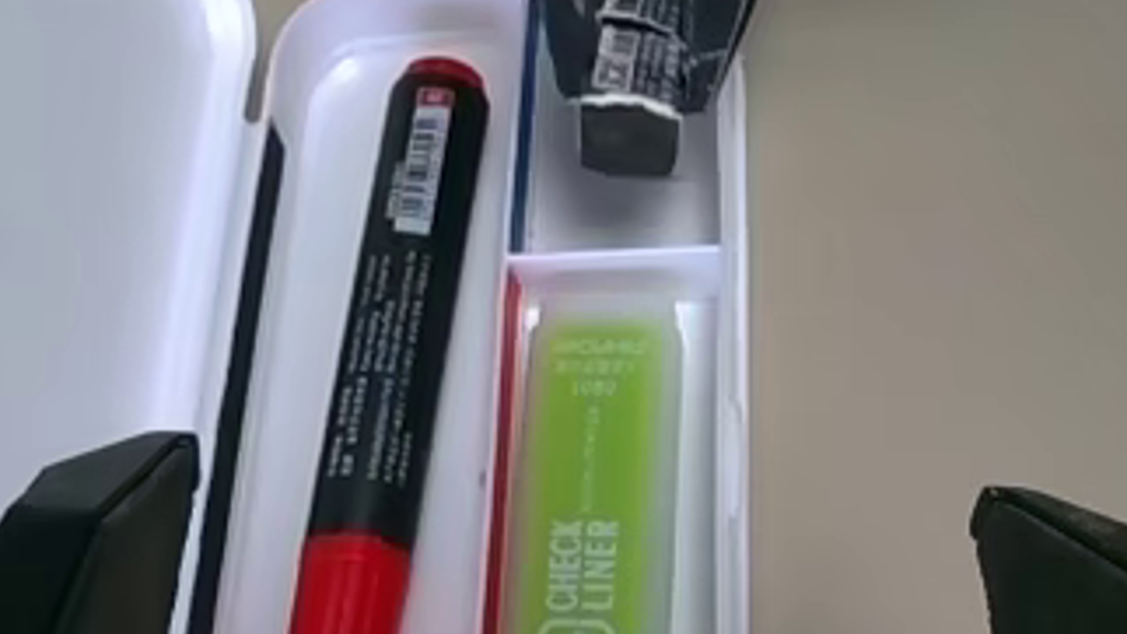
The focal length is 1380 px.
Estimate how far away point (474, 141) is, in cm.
24.0
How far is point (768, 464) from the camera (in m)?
0.221
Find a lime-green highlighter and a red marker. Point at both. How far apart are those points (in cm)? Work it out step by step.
Lime-green highlighter: at (589, 628), depth ~ 20.0 cm
Red marker: at (372, 457), depth ~ 21.5 cm
Gap across the image ~ 4.1 cm
Depth gap = 21.5 - 20.0 = 1.5 cm
Distance = sqrt(gap across the image**2 + depth gap**2) = sqrt(4.1**2 + 1.5**2) = 4.4 cm
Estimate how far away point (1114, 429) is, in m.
0.213
